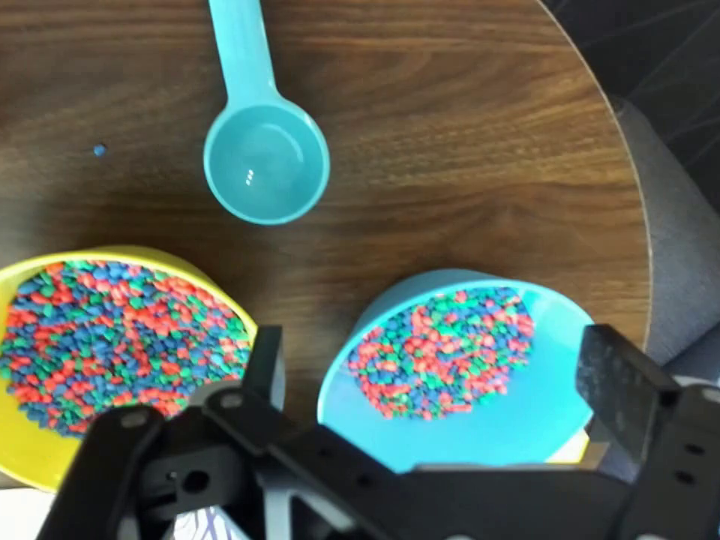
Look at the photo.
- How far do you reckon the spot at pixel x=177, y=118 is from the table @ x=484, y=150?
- About 17.1 cm
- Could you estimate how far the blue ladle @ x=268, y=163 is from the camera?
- About 28.4 cm
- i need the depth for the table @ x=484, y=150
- About 32.0 cm
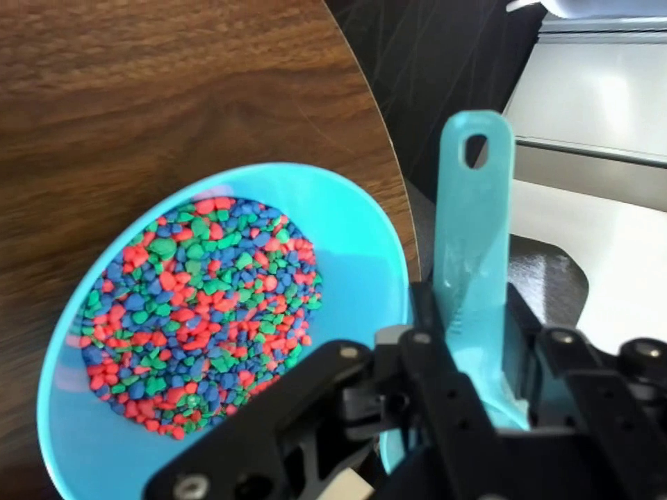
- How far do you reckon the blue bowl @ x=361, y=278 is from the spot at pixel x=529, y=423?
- About 15.4 cm
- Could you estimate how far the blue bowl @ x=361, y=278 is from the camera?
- About 27.7 cm
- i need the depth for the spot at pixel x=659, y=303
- About 114.6 cm
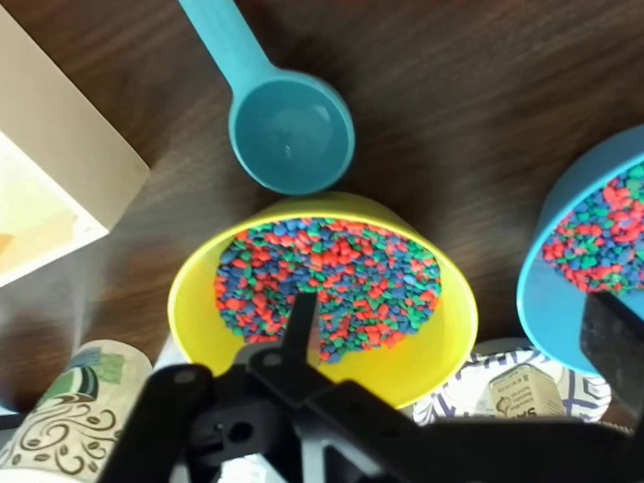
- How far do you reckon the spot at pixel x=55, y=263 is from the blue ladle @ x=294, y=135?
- About 20.8 cm
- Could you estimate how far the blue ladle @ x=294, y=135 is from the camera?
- About 26.2 cm
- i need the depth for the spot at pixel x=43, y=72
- About 25.6 cm
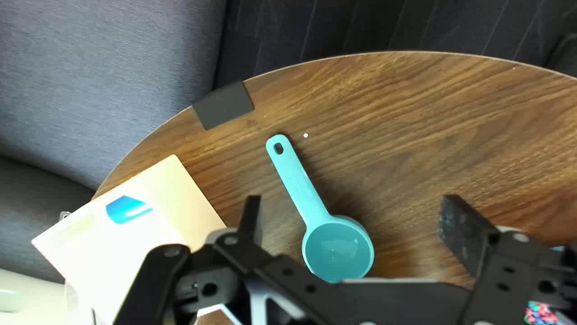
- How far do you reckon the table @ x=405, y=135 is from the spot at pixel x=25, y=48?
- About 79.3 cm
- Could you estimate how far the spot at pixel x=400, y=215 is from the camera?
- About 30.2 cm
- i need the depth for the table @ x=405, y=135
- About 27.4 cm
